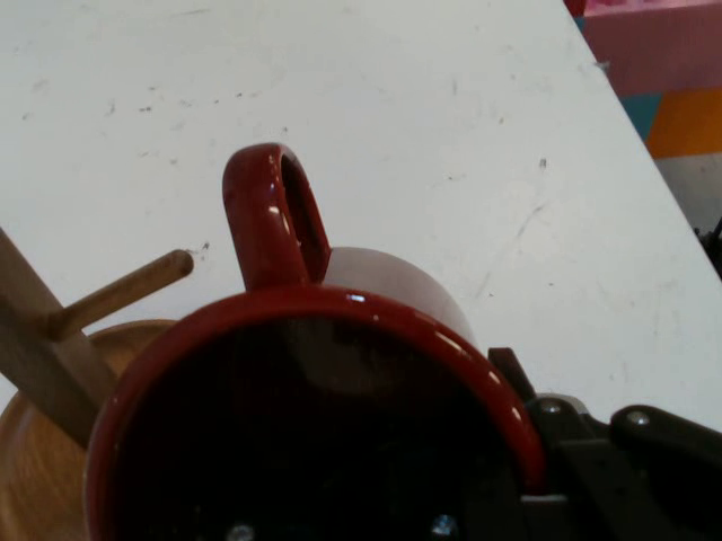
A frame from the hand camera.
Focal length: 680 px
How far is it from point (295, 126) over to point (27, 473)? Use inches.
11.3 inches
Give me the range from the camera to point (646, 247). Use inches.
16.3 inches
how far is it point (540, 67) to point (336, 189)
Use inches.
7.4 inches
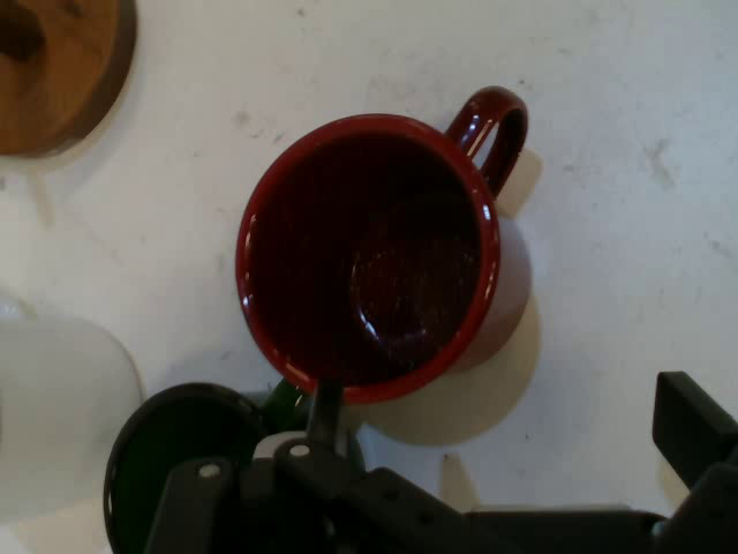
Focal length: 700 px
How far is it from the red mug at (369, 254) over to point (549, 129)? Use inches.
3.8 inches
Give me the range from the camera to the red mug at (369, 254). Use inches.
12.9 inches
how far is it point (65, 287) to point (506, 221)
Use inches.
10.2 inches
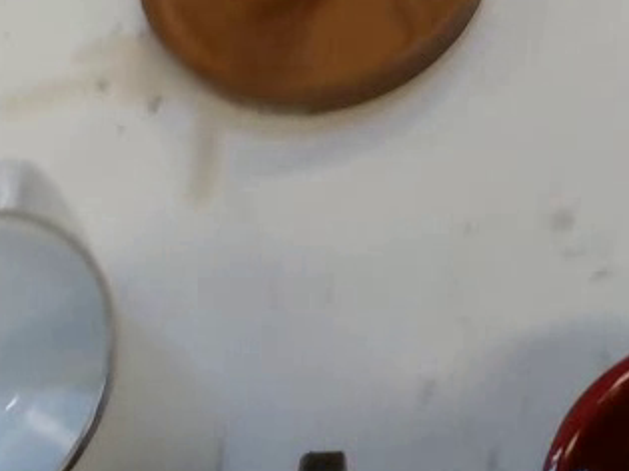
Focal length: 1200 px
How far is it from point (166, 84) over to point (28, 216)? Use inches.
5.9 inches
Give me the range from the camera to point (490, 80). Use inches.
17.8 inches
how far is it point (568, 388) to point (530, 460)
Use inches.
1.1 inches
